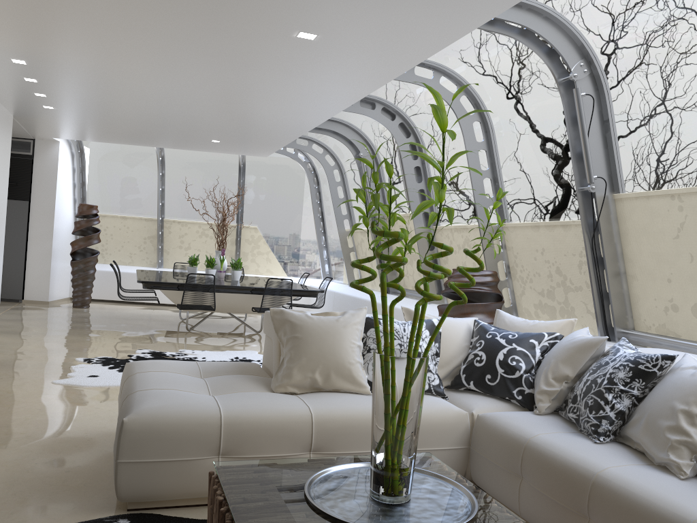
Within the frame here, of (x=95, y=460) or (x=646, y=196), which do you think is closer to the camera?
(x=95, y=460)

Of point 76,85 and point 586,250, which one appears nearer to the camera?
point 586,250

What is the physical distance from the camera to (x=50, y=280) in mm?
10757

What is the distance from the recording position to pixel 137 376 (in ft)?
11.6

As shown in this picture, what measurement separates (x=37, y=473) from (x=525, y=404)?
106 inches

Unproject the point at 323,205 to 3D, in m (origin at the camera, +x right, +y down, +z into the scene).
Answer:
(-0.50, -1.13, 12.13)

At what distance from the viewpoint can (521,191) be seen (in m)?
6.01

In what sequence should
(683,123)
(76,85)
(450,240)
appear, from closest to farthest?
(683,123), (76,85), (450,240)

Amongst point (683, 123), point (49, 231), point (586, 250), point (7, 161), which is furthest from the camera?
point (49, 231)

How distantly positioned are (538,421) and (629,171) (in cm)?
250

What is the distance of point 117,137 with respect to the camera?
388 inches

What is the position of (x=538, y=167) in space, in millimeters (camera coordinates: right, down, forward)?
(1796, -883, 5698)

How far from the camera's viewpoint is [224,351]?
7244mm

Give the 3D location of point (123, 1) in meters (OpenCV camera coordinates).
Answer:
(-1.55, -1.79, 4.15)

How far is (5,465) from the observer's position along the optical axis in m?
3.27

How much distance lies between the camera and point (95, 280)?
11.7m

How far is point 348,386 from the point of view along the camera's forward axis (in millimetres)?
3456

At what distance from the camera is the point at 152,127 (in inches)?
341

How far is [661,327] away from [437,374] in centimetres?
212

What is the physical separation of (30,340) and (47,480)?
4.49m

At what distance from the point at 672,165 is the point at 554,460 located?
264 cm

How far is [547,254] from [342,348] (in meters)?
3.02
